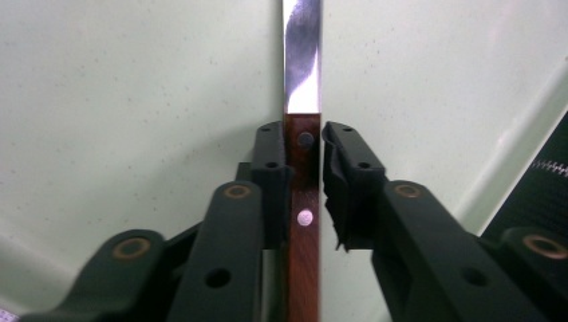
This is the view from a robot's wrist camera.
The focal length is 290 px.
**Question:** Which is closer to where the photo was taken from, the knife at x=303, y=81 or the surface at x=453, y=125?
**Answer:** the knife at x=303, y=81

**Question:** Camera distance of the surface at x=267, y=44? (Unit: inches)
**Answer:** 3.9 inches

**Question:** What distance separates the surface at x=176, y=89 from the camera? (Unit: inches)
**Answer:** 3.7 inches

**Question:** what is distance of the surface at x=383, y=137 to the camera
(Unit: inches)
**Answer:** 5.1 inches

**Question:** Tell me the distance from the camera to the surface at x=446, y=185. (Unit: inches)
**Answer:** 5.8 inches

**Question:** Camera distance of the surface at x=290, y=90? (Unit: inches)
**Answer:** 3.8 inches

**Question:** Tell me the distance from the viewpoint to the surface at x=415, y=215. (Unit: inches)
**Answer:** 2.6 inches

